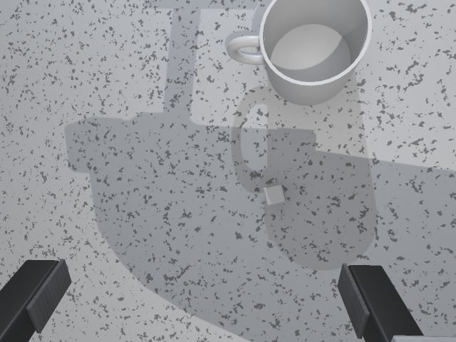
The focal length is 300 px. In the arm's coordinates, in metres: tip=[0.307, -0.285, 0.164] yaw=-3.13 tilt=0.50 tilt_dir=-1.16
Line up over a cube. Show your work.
Cube: pixel (274, 194)
Spot straight below the gripper: (262, 205)
Error right in the picture ≈ 0.015 m
Error up in the picture ≈ 0.015 m
Picture right, in the arm's axes = (cos(yaw), sin(yaw)) = (cos(-3.13), sin(-3.13)) = (-1.000, -0.012)
Picture up, in the arm's axes = (-sin(yaw), cos(yaw)) = (0.012, -1.000)
Move = error right × picture right + error up × picture up = 0.015 × (-1.000, -0.012) + 0.015 × (0.012, -1.000) = (-0.015, -0.015) m
Target = tip + move = (0.307, -0.285) + (-0.015, -0.015) = (0.292, -0.300) m
Length of the move = √((-0.015)² + (-0.015)²) = 0.021 m
Lined up before the move (within 0.02 m)? 0.021 ≥ 0.02, so no
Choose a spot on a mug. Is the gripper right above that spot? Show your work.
Mug: pixel (308, 46)
Spot straight below the gripper: (262, 205)
Error right in the picture ≈ 0.048 m
Error up in the picture ≈ 0.176 m
Picture right, in the arm's axes = (cos(yaw), sin(yaw)) = (cos(-3.13), sin(-3.13)) = (-1.000, -0.012)
Picture up, in the arm's axes = (-sin(yaw), cos(yaw)) = (0.012, -1.000)
Move = error right × picture right + error up × picture up = 0.048 × (-1.000, -0.012) + 0.176 × (0.012, -1.000) = (-0.046, -0.177) m
Target = tip + move = (0.307, -0.285) + (-0.046, -0.177) = (0.261, -0.462) m
Length of the move = √((-0.046)² + (-0.177)²) = 0.183 m
Lined up (within 0.02 m)? 0.183 ≥ 0.02, so no
